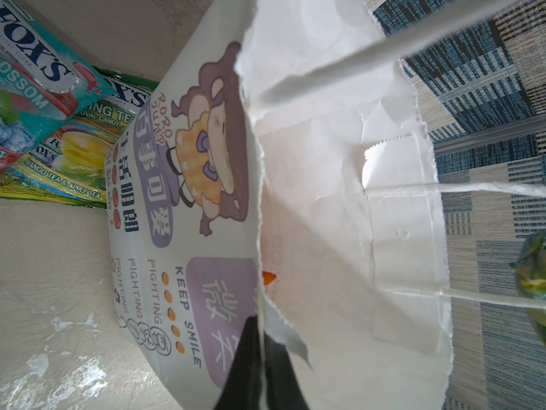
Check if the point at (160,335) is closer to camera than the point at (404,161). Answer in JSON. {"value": true}
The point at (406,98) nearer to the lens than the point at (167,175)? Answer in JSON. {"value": false}
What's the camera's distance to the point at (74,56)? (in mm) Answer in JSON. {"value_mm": 223}
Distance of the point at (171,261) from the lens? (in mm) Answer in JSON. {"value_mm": 129}
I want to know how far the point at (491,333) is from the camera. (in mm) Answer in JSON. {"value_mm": 655}
